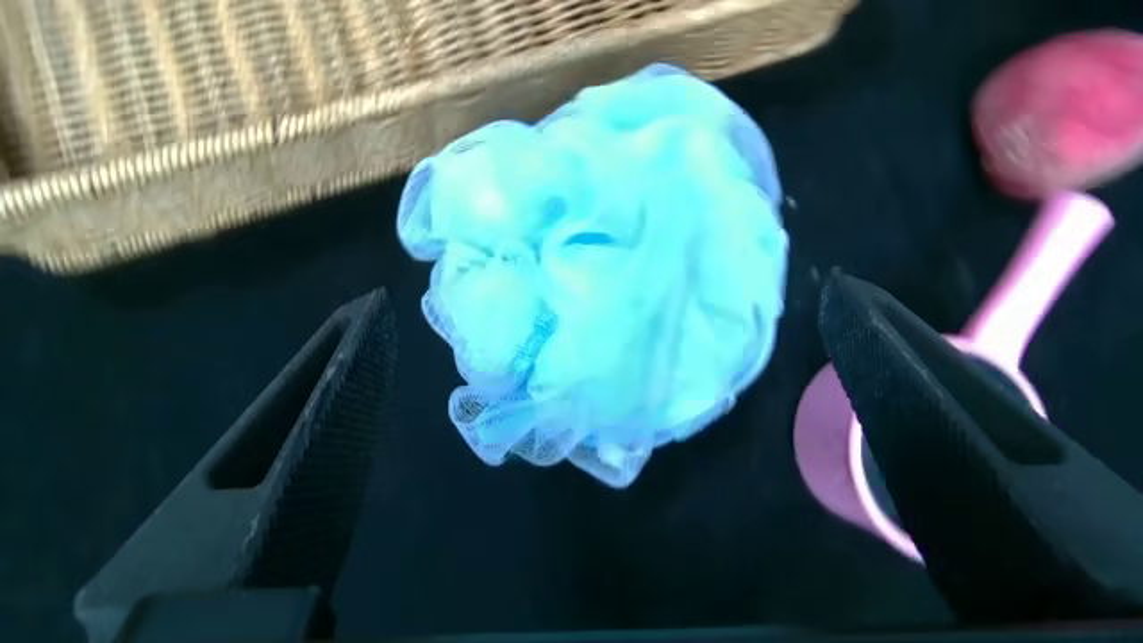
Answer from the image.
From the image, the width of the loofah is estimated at 12.5 cm.
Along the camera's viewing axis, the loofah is 17.0 cm out.
